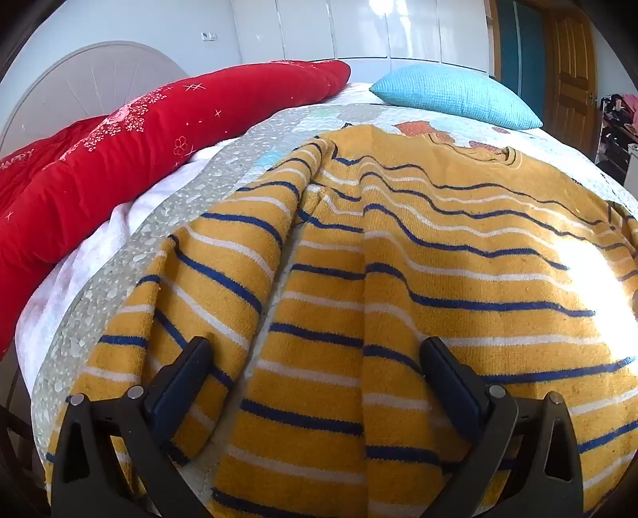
(1) Checking: how far is the point at [316, 295] from my camera right now? I need it in cm.
Solution: about 11.9cm
(2) Measure how far the point at [329, 244] and the quilted bedspread near [167, 223] are from each other. I need it in cm.
Solution: about 16.5cm
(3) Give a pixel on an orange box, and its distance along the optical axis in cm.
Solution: This photo doesn't show any orange box.
(4) Which of the two, the point at [452, 395] or the point at [332, 253], is further from the camera?
Solution: the point at [332, 253]
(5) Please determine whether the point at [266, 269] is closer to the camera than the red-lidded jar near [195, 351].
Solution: I don't see a red-lidded jar.
(6) What depth does the camera see the red quilt near [131, 135] at? I need it in cm.
Solution: about 24.0cm
(7) What is the distance between the camera and the turquoise pillow? I need it in cm.
Solution: about 37.3cm
